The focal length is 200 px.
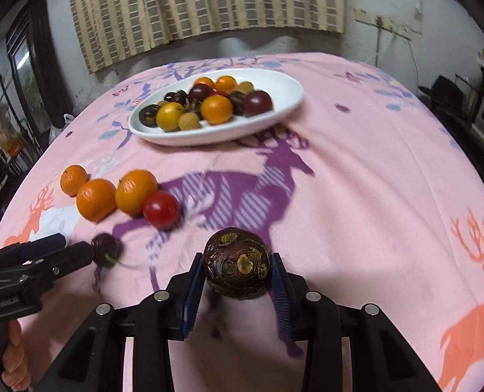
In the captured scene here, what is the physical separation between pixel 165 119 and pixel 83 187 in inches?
5.03

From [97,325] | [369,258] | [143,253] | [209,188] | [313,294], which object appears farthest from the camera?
[209,188]

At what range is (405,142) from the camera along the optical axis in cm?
19.3

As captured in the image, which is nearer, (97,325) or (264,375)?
(97,325)

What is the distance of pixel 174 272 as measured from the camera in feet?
0.429

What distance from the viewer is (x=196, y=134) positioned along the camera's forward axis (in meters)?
0.183

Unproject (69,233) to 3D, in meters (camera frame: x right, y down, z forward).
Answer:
(-0.196, 0.039, 0.164)

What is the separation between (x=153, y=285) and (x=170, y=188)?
9.0cm

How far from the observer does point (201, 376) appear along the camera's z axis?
81mm

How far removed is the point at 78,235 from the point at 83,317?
92mm

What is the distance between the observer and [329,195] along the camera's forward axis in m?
0.160

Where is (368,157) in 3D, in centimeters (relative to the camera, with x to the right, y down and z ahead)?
(13.6, -4.4, 18.4)

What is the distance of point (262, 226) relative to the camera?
0.147 metres

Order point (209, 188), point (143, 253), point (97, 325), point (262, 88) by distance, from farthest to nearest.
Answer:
point (262, 88) → point (209, 188) → point (143, 253) → point (97, 325)

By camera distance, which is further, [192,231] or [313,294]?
[192,231]

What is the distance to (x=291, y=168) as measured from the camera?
7.30 inches

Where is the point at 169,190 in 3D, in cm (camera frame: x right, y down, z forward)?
(-6.7, -0.6, 17.9)

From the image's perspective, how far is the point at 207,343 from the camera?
3.79 inches

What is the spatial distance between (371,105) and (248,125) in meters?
0.236

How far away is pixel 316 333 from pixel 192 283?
2.30 inches

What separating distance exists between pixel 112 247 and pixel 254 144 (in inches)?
6.80

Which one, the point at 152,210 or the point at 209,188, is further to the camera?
the point at 209,188

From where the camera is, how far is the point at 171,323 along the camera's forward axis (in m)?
0.062
